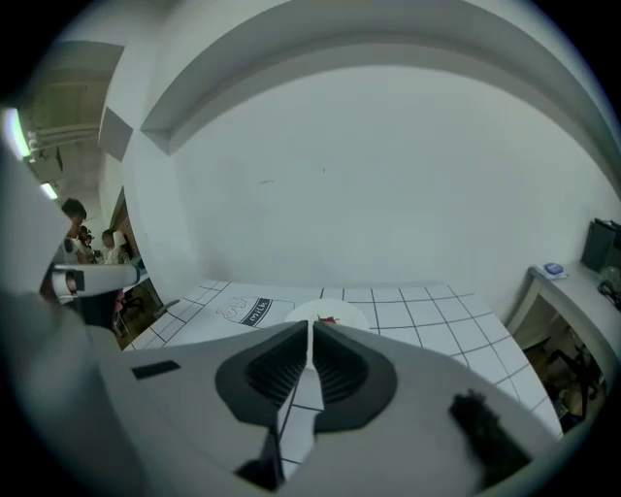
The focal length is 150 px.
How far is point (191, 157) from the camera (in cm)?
44.3
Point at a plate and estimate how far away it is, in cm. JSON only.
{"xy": [351, 314], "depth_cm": 25.6}
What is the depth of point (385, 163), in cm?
30.3
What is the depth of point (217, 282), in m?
0.418
